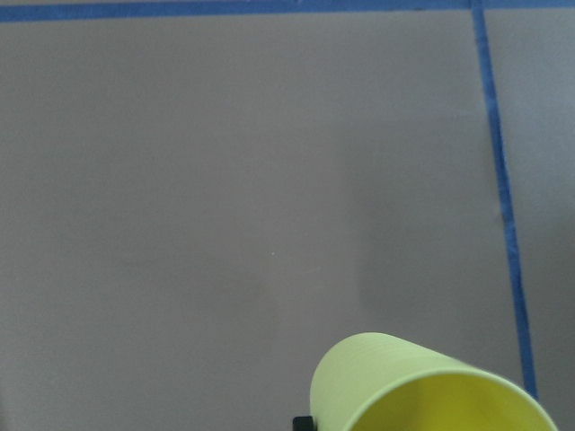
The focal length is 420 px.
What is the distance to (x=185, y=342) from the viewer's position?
0.854 ft

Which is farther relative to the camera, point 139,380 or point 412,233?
point 412,233

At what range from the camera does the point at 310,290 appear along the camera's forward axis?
27.8cm

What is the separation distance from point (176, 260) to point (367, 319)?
133 mm

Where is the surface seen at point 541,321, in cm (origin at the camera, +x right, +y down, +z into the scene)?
(18.9, 7.8, 31.1)

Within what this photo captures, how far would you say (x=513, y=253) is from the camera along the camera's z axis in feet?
1.014

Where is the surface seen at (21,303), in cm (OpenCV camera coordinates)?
(-15.6, 5.0, 24.3)

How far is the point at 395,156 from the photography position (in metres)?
0.295

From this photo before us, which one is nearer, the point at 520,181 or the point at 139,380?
the point at 139,380

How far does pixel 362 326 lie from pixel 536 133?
20.0cm

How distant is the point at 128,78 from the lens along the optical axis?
262mm

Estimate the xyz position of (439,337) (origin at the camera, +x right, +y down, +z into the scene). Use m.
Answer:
(0.107, 0.084, 0.294)

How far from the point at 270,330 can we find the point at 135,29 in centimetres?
21.1

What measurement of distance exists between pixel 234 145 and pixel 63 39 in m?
0.121

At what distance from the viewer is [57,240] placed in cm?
24.9

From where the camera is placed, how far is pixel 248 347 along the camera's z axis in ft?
0.877

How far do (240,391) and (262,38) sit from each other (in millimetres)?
232

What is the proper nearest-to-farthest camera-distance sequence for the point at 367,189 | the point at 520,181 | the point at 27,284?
the point at 27,284, the point at 367,189, the point at 520,181

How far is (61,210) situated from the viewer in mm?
250

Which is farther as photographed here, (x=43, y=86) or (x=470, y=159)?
(x=470, y=159)

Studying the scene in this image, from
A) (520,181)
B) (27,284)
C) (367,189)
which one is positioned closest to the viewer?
(27,284)

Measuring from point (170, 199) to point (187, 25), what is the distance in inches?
4.50

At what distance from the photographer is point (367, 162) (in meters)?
0.291
